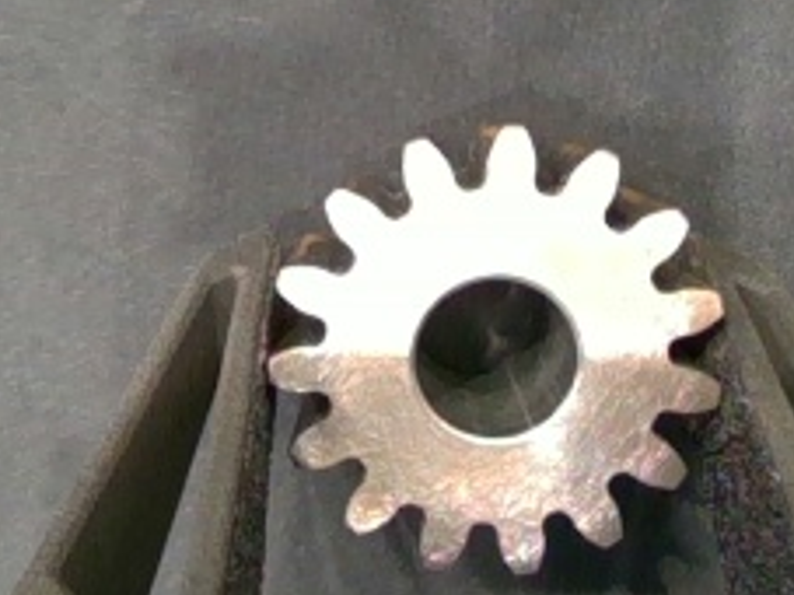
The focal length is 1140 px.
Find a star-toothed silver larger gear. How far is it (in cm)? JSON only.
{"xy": [494, 372], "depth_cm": 12.3}
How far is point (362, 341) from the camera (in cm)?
10.5
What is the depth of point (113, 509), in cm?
8.7
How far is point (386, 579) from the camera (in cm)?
13.6
